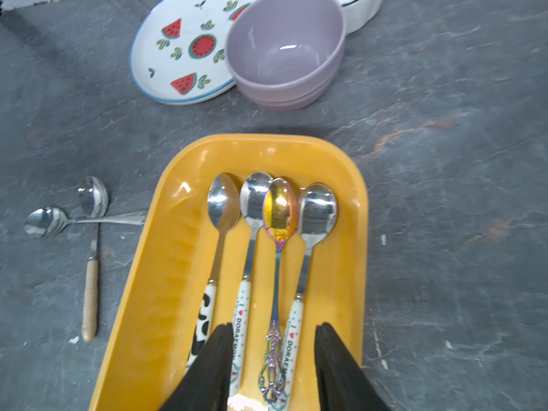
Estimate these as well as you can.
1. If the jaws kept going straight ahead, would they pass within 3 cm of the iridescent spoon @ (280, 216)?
yes
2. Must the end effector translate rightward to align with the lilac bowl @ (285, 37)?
yes
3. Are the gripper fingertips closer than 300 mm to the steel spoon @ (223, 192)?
yes
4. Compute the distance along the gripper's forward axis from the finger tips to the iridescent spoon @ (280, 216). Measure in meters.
0.121 m
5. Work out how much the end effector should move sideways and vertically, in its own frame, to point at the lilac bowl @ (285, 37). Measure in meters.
right: 0.011 m and up: 0.126 m
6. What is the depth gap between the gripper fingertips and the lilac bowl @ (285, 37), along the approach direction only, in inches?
9.4 in
